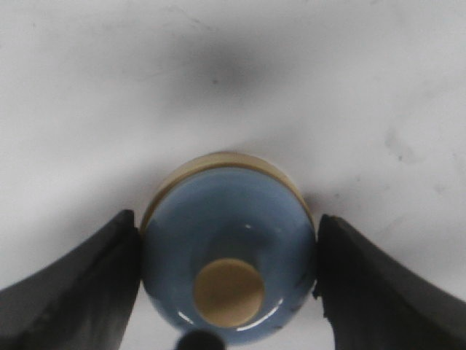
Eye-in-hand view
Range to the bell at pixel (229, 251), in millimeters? Measured from the camera, the bell at pixel (229, 251) is 98 mm away.
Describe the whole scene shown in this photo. A shiny, round blue object with a tan knob sits on a pale grey surface with faint marks. Two dark gripper fingers reach in from the lower edge, one on either side of it. The picture is somewhat blurry, and most of the surface is empty.
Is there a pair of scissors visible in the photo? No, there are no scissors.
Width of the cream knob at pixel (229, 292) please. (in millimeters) The real-world width of the cream knob at pixel (229, 292) is close to 18 mm.
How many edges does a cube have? Twelve
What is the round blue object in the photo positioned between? Two black gripper fingers
